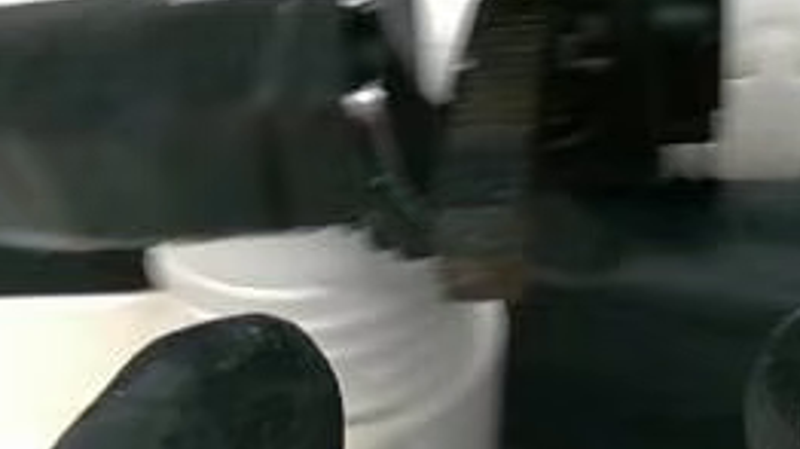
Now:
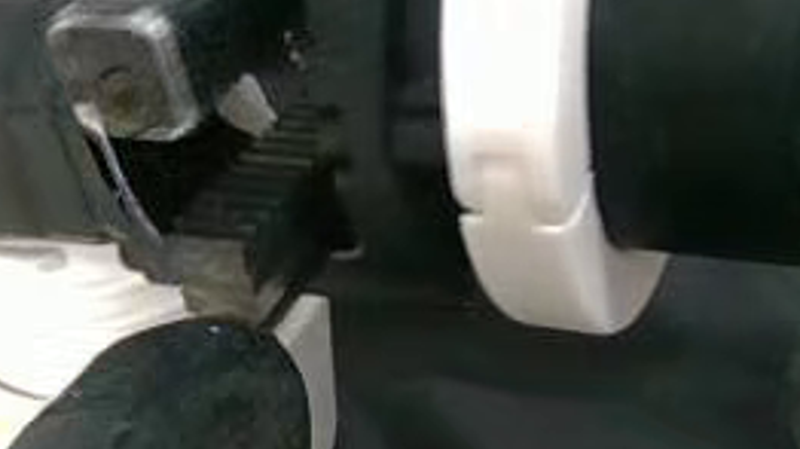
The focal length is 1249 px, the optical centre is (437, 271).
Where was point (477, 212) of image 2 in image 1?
moved
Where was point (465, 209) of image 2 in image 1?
moved
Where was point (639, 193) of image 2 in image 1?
moved
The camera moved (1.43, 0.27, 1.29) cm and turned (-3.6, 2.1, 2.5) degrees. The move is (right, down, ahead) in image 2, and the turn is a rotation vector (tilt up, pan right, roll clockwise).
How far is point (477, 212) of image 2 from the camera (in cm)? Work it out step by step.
In image 1: it moved, so can't triangulate
Depth by eye ≈ 10.1 cm
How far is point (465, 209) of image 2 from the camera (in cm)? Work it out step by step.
In image 1: it moved, so can't triangulate
Depth by eye ≈ 10.2 cm
